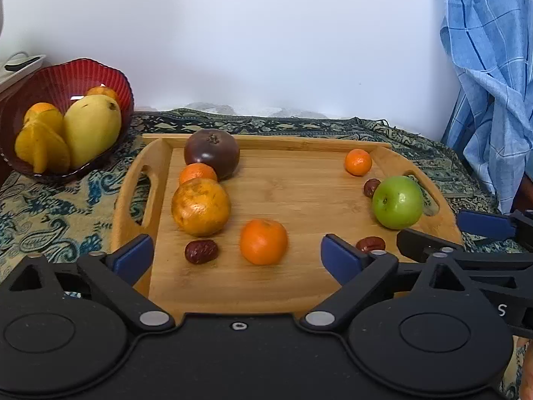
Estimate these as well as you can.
Operator: Would shoving the mango located at (x=91, y=130) leftward bring it closer to the middle of the picture?
1. yes
2. no
Robot: 2
Operator: If someone meant to list the red date located at (x=201, y=251) and the mango located at (x=91, y=130) from left to right but mistakenly went right to left, which would they name first, the mango located at (x=91, y=130) or the red date located at (x=201, y=251)?
1. the red date
2. the mango
Robot: 1
